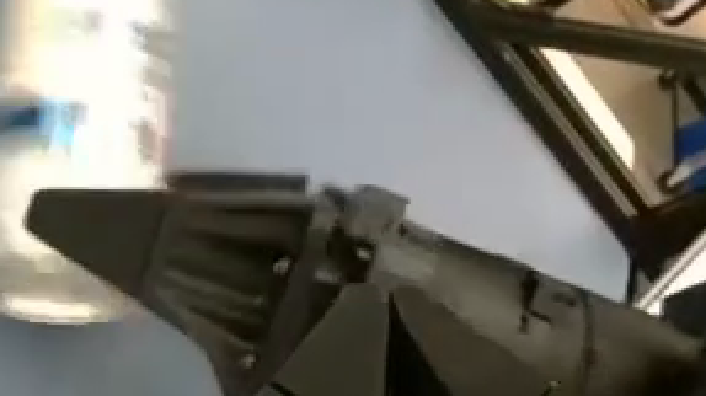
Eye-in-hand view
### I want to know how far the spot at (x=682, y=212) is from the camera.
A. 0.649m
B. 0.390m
A

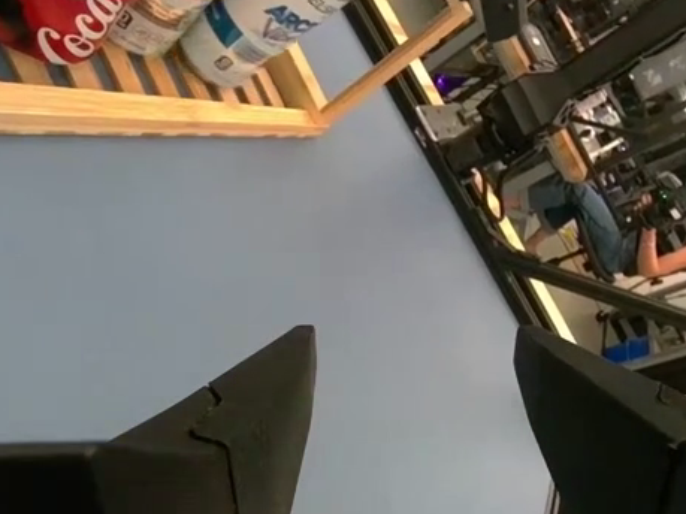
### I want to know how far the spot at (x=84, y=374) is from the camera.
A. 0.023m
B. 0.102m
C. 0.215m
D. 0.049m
C

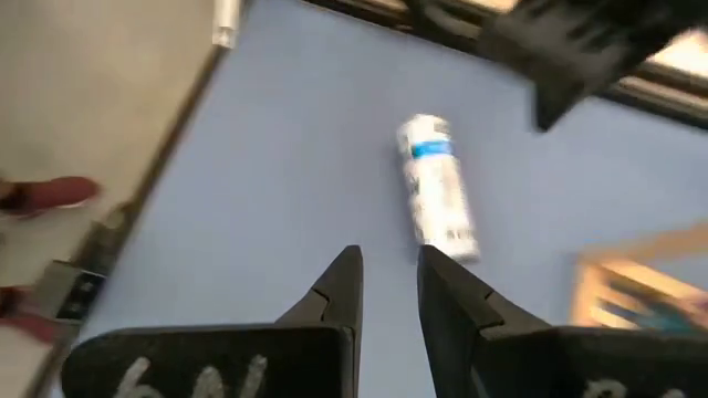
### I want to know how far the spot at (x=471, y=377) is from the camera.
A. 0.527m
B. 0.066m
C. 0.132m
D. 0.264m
B

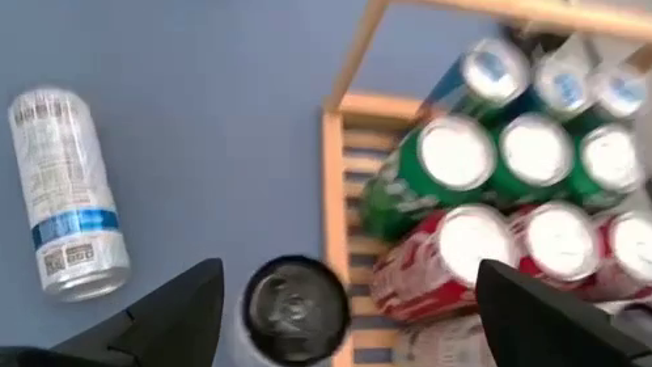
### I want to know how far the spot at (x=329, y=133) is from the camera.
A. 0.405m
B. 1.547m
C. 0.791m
A

